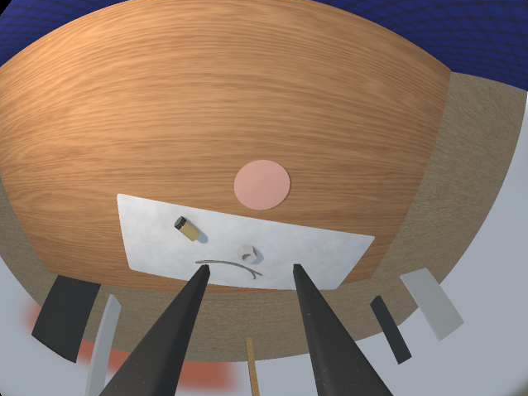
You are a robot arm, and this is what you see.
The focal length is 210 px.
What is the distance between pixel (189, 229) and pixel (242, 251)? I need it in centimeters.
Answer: 13
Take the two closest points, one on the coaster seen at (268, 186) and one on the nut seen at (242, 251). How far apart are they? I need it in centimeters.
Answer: 10
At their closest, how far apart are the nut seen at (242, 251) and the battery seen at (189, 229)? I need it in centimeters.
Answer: 10
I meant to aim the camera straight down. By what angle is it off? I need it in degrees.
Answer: 32
